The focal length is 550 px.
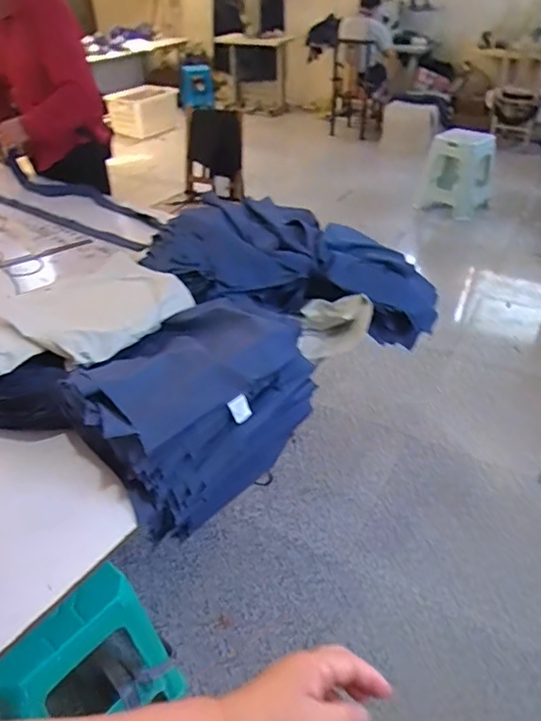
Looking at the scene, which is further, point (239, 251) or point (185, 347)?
point (239, 251)

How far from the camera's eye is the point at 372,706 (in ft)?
4.296

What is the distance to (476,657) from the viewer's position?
141.1 cm

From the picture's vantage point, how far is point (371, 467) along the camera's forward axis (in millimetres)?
1904

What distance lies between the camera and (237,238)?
1.183m

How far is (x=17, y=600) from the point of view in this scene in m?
0.867

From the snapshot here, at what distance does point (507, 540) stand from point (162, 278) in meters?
1.314

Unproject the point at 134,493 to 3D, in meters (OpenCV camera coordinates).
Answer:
(-0.208, 0.204, 0.839)

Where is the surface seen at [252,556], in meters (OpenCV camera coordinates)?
(-0.056, 0.594, 1.657)

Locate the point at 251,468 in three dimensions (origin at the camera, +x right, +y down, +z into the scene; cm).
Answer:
(-3.3, 18.6, 93.5)

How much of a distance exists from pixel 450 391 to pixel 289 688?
6.273 feet

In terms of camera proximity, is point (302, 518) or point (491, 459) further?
point (491, 459)

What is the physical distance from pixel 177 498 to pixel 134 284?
53.5cm

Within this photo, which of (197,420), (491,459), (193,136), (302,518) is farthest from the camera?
(193,136)

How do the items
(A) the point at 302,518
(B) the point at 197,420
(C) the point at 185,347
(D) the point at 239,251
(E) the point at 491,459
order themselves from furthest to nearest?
(E) the point at 491,459 → (A) the point at 302,518 → (D) the point at 239,251 → (C) the point at 185,347 → (B) the point at 197,420

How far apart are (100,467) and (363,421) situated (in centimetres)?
137.1

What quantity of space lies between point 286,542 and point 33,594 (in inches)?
37.58

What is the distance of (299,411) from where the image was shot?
1.010 m

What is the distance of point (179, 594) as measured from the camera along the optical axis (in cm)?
154.5

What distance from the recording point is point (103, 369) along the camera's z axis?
0.916 metres

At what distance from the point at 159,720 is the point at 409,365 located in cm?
201.7

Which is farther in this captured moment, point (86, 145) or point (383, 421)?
point (383, 421)

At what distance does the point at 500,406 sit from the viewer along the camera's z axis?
6.957 ft
